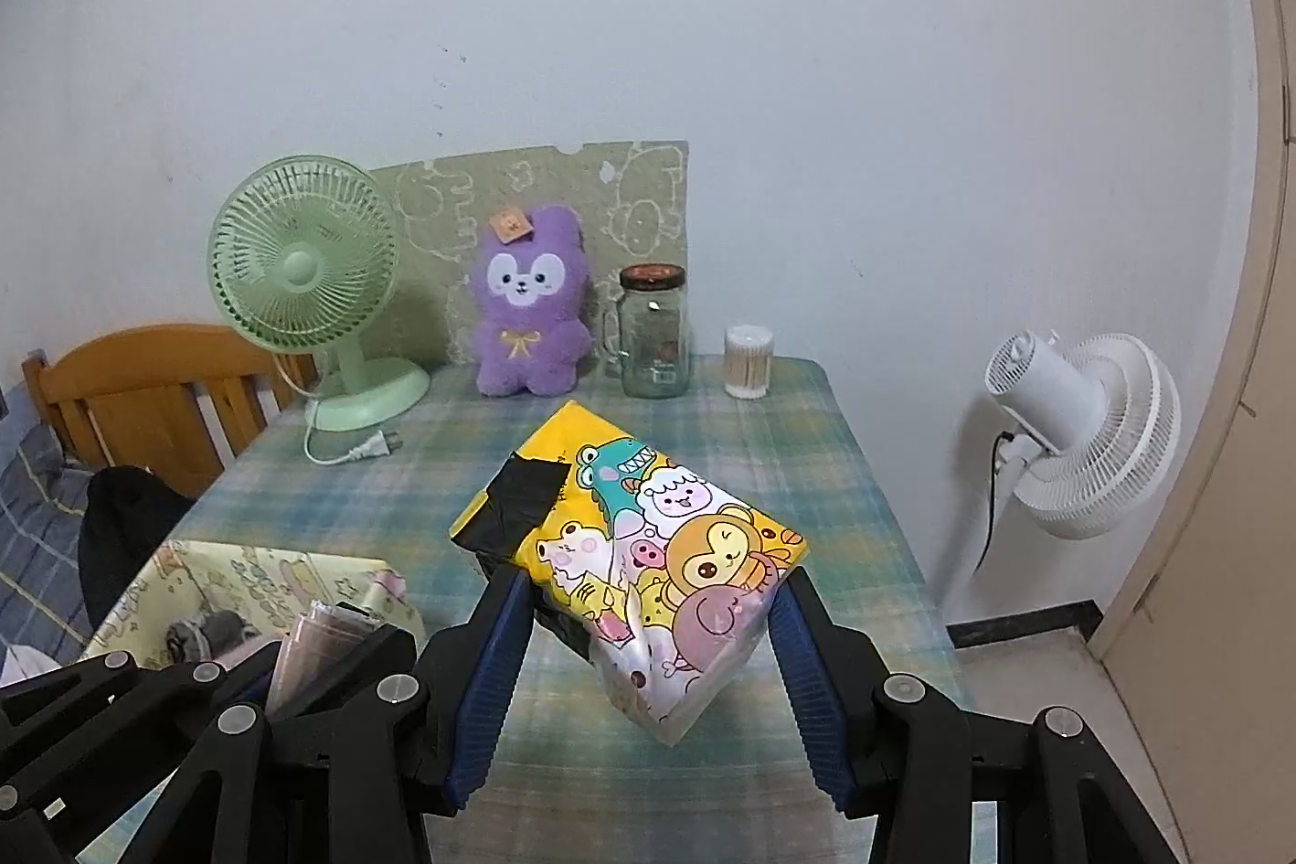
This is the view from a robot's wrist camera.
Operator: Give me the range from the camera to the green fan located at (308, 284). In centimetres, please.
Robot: 48.4
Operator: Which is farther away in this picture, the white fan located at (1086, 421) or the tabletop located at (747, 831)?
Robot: white fan
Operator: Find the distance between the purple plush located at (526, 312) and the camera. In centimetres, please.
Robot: 62.5
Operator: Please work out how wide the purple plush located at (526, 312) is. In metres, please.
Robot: 0.129
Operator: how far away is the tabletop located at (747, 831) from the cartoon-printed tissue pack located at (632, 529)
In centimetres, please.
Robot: 22.9
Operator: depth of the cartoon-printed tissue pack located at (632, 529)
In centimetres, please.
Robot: 12.1
